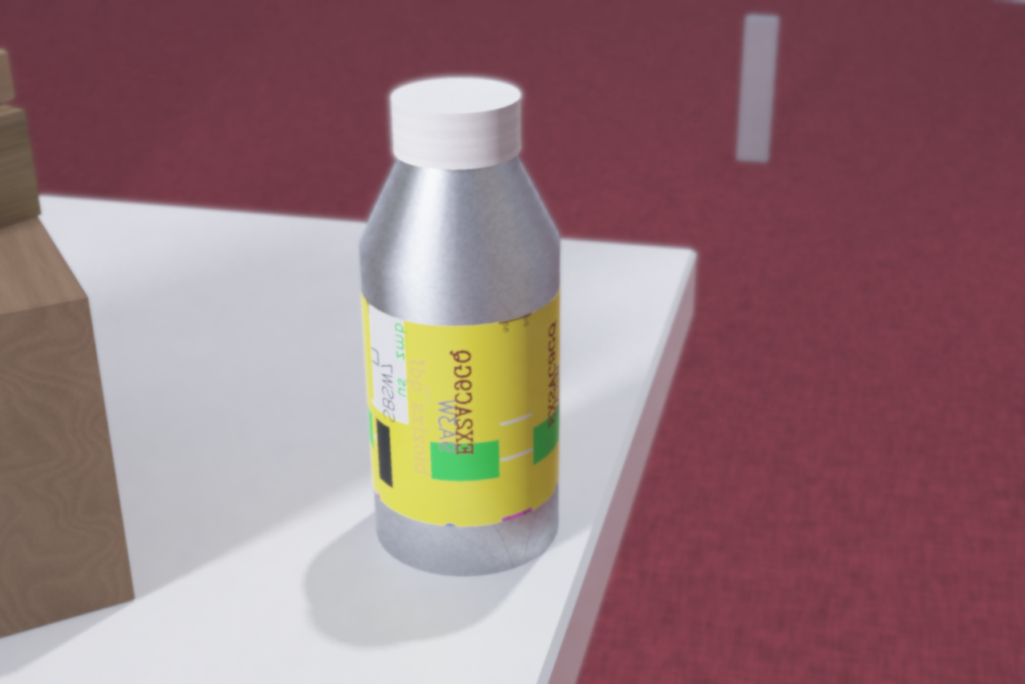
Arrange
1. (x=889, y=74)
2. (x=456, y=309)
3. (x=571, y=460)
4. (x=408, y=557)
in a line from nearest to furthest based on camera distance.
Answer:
(x=456, y=309)
(x=408, y=557)
(x=571, y=460)
(x=889, y=74)

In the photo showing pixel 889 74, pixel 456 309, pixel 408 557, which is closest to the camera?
pixel 456 309

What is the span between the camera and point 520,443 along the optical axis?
0.337 meters

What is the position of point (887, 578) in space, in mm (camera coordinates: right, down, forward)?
(446, 281, 1647)

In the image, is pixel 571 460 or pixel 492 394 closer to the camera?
pixel 492 394

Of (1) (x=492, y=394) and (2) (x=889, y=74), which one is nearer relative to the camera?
(1) (x=492, y=394)

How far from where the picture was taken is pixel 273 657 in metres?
0.321

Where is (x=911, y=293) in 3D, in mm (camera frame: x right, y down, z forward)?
(691, -84, 2398)

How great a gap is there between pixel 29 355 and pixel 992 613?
147.1cm

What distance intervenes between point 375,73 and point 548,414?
351.4cm

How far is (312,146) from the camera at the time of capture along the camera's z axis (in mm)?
3179

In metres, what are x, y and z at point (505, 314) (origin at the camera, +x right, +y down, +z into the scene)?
(-0.002, -0.006, 0.320)

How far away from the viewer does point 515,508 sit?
344 millimetres

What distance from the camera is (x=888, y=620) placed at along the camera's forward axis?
1575mm

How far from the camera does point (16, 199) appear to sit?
344 millimetres

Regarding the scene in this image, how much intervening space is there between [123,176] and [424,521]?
9.208ft

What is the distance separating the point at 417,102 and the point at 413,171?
1.6 cm

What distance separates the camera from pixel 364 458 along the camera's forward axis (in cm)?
40.2

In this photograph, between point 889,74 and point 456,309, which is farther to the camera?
point 889,74

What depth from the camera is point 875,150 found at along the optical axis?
3.116 metres

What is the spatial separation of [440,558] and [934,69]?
12.048 ft

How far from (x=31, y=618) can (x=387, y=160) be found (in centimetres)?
279.6

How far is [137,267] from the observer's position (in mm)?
534
